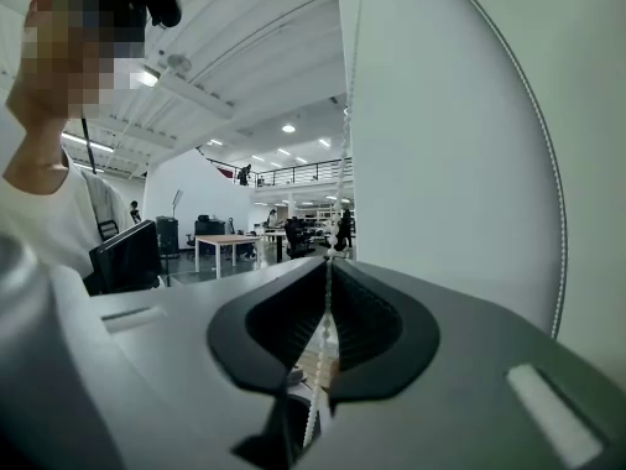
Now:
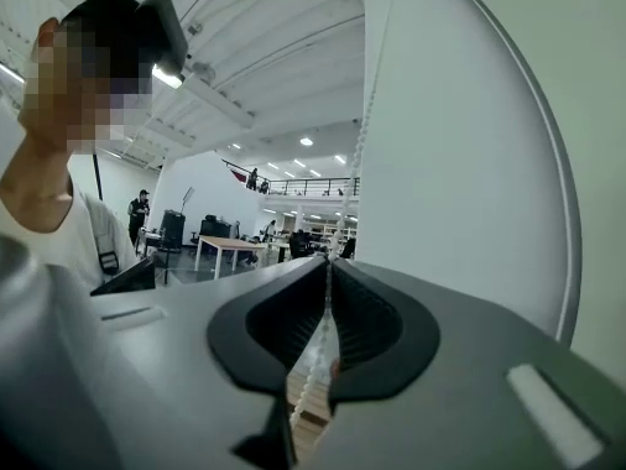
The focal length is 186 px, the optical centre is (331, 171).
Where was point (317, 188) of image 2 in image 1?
[305, 174]
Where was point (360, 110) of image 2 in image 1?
[341, 87]
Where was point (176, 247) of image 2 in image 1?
[173, 253]
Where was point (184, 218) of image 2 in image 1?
[177, 222]
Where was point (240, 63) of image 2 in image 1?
[214, 53]
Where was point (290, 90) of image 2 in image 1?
[267, 75]
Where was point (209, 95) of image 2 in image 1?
[186, 90]
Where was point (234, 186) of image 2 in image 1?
[222, 183]
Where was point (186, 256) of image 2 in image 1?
[185, 260]
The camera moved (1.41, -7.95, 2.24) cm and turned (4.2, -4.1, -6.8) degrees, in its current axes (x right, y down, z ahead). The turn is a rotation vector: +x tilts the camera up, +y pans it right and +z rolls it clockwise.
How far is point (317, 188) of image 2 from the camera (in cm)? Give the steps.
Same point in image 1: (305, 174)
Lens distortion: small
Corrected for the turn = (305, 174) rotated by (-4.2, 4.1, 6.8) degrees = (317, 185)
Disparity in y = 185 - 188 = -3 px, too small to triangulate
Estimated depth ≈ 451.6 cm
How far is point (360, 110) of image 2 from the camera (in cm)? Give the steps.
Same point in image 1: (341, 87)
Lens distortion: small
Corrected for the turn = (341, 87) rotated by (-4.2, 4.1, 6.8) degrees = (363, 105)
Disparity in y = 105 - 110 = -5 px, too small to triangulate
Estimated depth ≈ 165.0 cm
